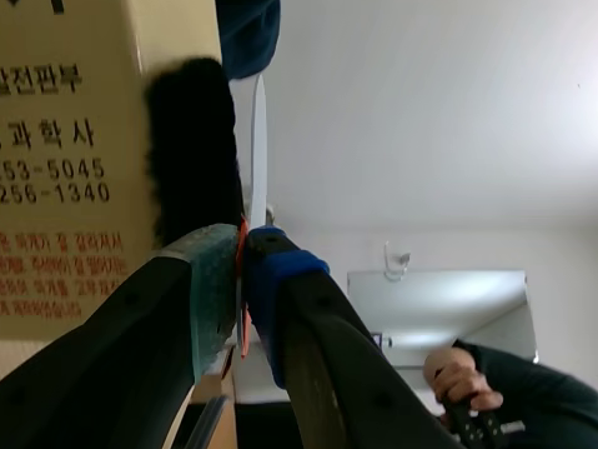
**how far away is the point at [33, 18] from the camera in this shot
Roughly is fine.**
13 cm

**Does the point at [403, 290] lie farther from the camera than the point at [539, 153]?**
Yes

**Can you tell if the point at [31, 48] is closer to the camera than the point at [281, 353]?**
No

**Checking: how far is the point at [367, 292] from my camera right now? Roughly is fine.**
254 cm

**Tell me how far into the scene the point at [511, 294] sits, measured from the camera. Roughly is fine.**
243 cm

